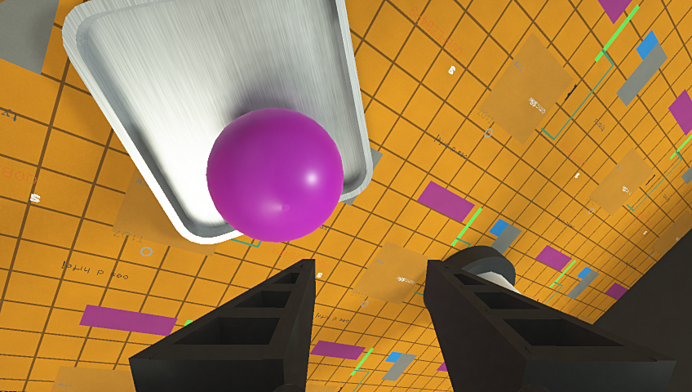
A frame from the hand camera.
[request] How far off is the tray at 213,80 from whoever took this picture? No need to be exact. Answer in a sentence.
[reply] The depth of the tray at 213,80 is 15 centimetres.
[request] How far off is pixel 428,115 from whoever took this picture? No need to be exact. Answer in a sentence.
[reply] The depth of pixel 428,115 is 20 centimetres.
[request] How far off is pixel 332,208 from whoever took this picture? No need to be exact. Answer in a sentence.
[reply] The depth of pixel 332,208 is 15 centimetres.
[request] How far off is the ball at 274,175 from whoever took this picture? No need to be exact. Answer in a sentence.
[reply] The depth of the ball at 274,175 is 12 centimetres.
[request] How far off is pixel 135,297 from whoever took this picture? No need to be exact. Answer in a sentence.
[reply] The depth of pixel 135,297 is 20 centimetres.
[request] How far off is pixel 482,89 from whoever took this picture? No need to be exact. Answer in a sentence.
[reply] The depth of pixel 482,89 is 21 centimetres.
